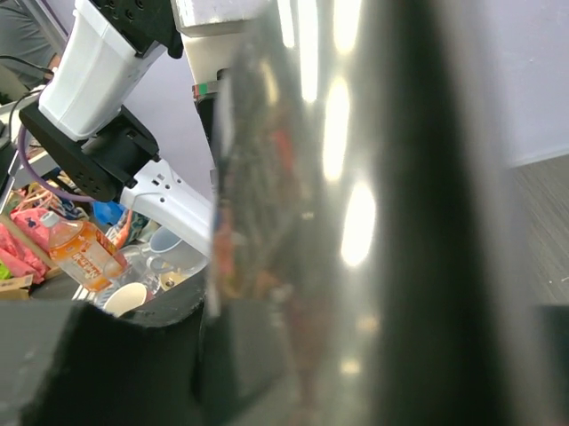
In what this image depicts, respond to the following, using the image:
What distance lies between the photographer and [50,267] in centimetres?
232.8

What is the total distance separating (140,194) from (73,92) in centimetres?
12.7

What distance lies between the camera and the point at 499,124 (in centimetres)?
64.5

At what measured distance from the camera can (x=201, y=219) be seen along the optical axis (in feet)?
1.393

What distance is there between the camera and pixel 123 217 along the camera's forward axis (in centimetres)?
89.7

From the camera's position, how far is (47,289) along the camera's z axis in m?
2.233

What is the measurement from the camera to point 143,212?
0.419 m

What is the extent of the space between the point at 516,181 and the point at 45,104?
0.692 meters

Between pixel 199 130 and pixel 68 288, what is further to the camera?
pixel 68 288

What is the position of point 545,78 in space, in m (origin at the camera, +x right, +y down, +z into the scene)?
(0.444, -0.230, 0.589)

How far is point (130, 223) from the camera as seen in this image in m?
0.862

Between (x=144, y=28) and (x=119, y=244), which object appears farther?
(x=119, y=244)

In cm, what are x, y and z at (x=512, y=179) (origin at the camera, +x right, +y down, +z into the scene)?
(39.7, -5.8, 60.5)

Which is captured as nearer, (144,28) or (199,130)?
(144,28)

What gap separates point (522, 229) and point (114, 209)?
90.3cm

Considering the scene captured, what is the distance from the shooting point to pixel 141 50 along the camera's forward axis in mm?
245

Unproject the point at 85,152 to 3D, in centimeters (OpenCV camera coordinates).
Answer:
(-21.7, -6.6, 37.4)

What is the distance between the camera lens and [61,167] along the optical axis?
386 mm

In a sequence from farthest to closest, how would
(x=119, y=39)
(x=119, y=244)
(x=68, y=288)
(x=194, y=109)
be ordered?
1. (x=68, y=288)
2. (x=119, y=244)
3. (x=194, y=109)
4. (x=119, y=39)

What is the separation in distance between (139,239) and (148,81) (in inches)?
15.92

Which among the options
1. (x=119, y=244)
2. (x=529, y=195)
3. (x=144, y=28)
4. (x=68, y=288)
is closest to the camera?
(x=144, y=28)

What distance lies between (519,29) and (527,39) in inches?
0.91

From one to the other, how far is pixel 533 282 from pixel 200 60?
0.516 m
